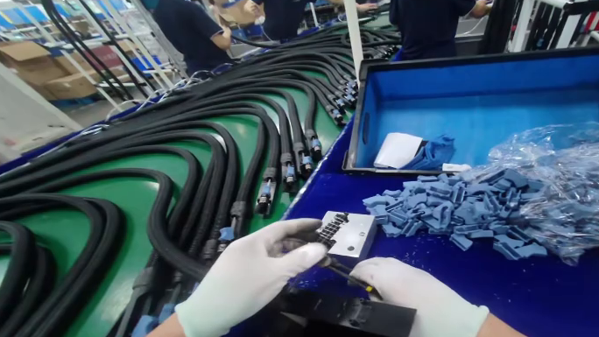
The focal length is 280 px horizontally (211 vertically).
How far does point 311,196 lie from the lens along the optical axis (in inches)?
24.87

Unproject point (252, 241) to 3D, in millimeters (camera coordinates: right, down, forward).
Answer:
(-46, 96, 276)

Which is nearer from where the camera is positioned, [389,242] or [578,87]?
[389,242]

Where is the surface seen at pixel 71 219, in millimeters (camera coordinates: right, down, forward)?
(-714, 232, 1038)

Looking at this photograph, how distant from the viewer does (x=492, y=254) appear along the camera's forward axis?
0.35 m

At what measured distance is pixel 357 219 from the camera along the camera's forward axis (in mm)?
429

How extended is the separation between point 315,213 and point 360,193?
0.375 feet

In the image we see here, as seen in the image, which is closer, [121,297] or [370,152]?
[121,297]

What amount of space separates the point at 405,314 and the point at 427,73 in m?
0.79

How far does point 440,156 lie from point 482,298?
518 millimetres

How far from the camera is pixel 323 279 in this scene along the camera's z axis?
0.40 metres

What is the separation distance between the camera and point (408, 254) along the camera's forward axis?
1.299ft

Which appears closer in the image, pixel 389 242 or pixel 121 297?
pixel 389 242

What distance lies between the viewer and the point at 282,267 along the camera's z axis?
254mm

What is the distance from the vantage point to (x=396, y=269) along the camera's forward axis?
26.1 centimetres

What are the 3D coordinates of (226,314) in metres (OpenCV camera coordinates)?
(-0.065, 0.166, 0.229)

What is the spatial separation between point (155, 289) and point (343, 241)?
1.115ft

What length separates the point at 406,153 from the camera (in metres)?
0.75

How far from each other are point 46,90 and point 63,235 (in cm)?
1001.3

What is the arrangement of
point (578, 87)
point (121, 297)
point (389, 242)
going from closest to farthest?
1. point (389, 242)
2. point (121, 297)
3. point (578, 87)

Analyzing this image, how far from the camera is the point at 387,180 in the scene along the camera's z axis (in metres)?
0.61

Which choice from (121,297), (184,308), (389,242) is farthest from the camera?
(121,297)

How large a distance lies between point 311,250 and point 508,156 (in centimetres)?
66.5
